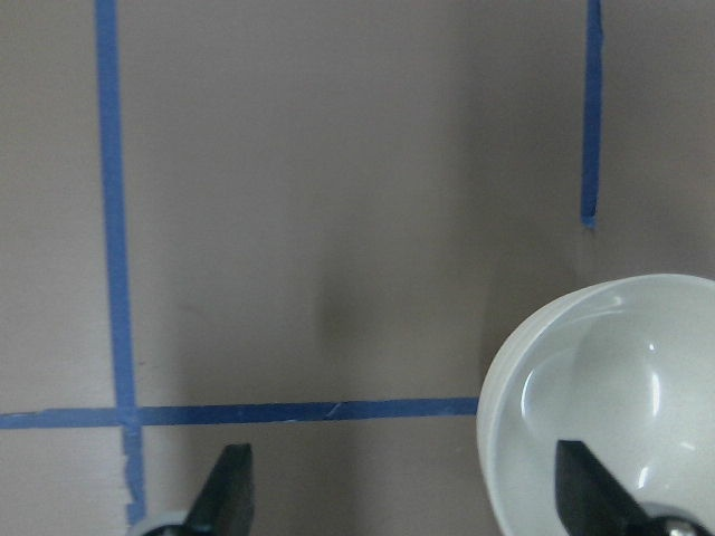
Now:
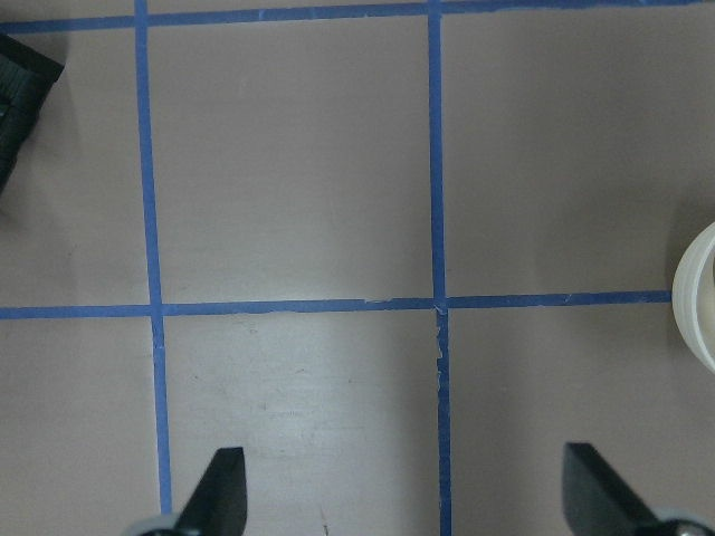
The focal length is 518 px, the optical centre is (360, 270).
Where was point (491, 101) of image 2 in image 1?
[212, 90]
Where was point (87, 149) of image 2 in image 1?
out of view
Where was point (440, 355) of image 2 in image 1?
[131, 499]
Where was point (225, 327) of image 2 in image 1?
out of view
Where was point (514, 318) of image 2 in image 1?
[249, 440]
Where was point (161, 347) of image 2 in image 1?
out of view
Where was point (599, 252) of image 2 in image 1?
[382, 339]
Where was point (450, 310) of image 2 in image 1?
[145, 429]
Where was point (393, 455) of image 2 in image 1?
out of view
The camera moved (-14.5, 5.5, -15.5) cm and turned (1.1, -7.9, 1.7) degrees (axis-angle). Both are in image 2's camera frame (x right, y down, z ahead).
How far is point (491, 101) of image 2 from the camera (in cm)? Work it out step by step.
Same point in image 1: (212, 90)
Lens distortion: small
Corrected for the turn = (212, 90) rotated by (-1.1, 7.9, -1.7) degrees = (283, 109)
Shift in x = 283 - 491 = -208 px
Pixels from centre = 283 - 360 = -77 px
Depth = (focal length * move right - pixels from centre * move ahead) / shift = (518 * (-14.5) - (-77) * (-15.5)) / (-208) = (-7511 - 1193.5) / (-208) = -8704.5 / (-208) = 41.8 cm
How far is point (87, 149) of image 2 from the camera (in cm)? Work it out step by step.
Same point in image 1: out of view, so can't triangulate
Depth by eye: about 43.2 cm
